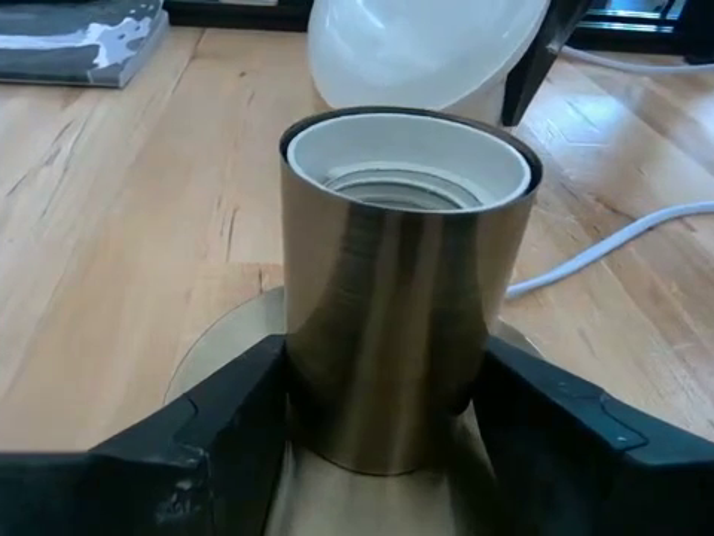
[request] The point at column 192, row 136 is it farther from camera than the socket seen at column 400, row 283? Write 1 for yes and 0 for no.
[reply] 1
